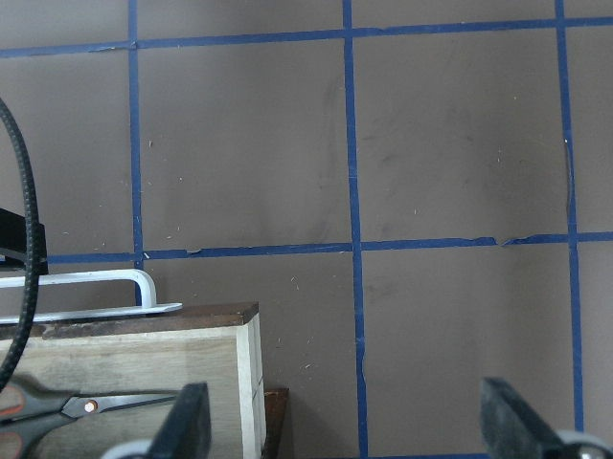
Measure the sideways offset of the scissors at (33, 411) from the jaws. left: 23.9 cm
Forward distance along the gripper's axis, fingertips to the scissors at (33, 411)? about 18.8 cm
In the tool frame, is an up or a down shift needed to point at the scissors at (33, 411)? down
